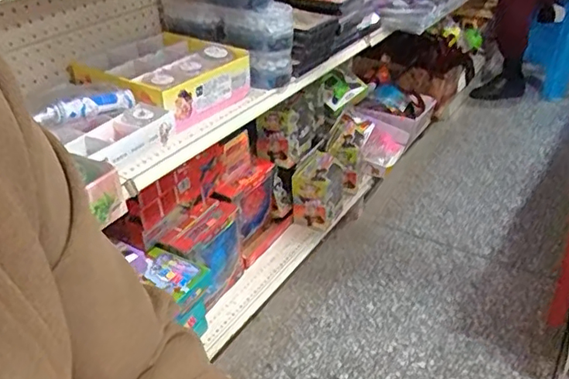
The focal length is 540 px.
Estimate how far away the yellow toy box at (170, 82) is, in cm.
106.7
